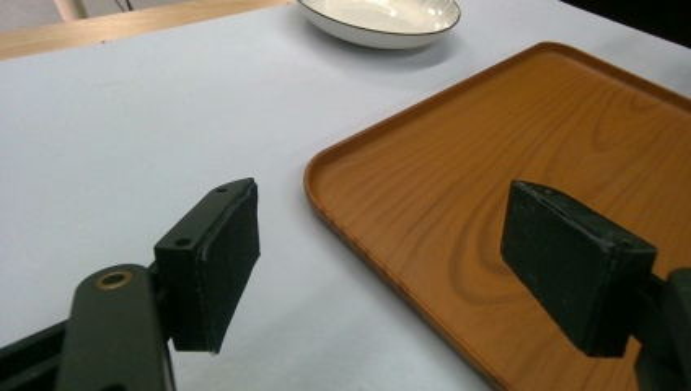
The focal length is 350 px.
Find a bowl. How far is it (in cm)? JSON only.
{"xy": [380, 33], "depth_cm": 31.6}
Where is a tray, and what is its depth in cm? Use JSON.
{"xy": [554, 121], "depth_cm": 30.7}
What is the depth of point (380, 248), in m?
0.19
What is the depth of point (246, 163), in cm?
22.9
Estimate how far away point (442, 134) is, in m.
0.27
